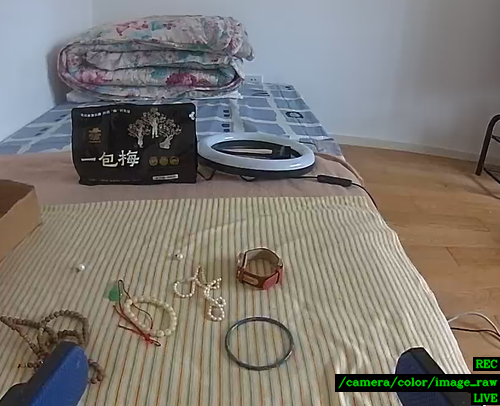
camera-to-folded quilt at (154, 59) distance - 1.30 metres
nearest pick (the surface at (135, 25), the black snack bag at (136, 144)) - the black snack bag at (136, 144)
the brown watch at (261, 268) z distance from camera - 0.47 metres
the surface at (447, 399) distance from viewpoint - 0.07 metres
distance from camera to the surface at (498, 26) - 1.64 metres
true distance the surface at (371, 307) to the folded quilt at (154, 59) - 1.21 metres
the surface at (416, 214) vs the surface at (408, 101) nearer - the surface at (416, 214)
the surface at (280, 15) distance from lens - 1.68 metres
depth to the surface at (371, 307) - 0.42 metres
